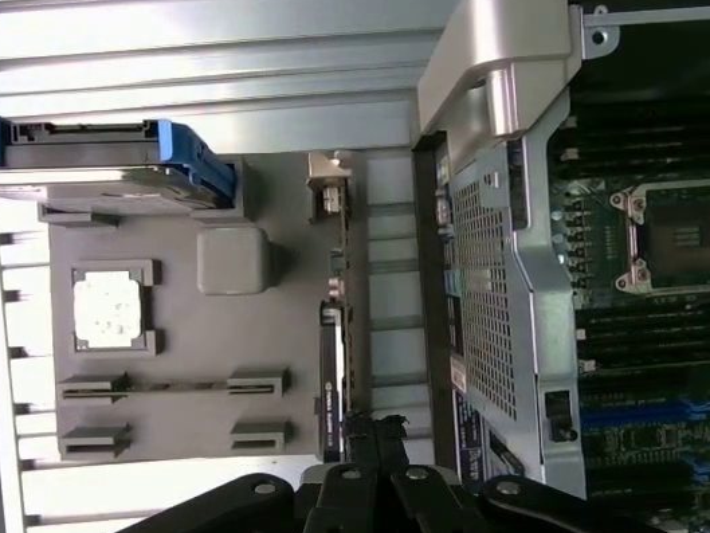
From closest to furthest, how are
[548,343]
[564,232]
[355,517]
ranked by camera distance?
[355,517]
[548,343]
[564,232]

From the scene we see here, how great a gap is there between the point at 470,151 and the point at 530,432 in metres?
0.150

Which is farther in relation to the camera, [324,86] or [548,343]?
[324,86]

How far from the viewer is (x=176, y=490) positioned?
1.202 ft

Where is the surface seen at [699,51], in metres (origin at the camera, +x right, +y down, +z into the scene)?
(0.162, -0.101, 0.251)

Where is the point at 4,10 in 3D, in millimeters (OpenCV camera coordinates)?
(-246, -180, 366)

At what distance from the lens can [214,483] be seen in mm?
367

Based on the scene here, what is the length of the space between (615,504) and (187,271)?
332mm

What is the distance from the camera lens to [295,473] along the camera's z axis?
369 millimetres

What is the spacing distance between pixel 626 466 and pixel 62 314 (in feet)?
1.305

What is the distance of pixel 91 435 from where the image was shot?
13.25 inches

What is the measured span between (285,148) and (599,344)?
0.251 m

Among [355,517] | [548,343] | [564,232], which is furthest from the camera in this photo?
[564,232]

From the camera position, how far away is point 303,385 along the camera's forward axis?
0.364 meters

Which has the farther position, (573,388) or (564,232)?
(564,232)

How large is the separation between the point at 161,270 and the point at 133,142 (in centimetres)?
16.2

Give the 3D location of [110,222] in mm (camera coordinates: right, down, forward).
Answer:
(-161, -29, 345)

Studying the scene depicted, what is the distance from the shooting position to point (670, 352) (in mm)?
355

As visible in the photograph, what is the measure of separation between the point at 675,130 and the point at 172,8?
35.2 centimetres

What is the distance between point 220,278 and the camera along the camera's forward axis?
222 millimetres

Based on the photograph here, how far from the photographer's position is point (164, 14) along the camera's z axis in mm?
366

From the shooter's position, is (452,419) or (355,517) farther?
(452,419)

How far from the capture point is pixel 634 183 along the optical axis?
35.5 cm
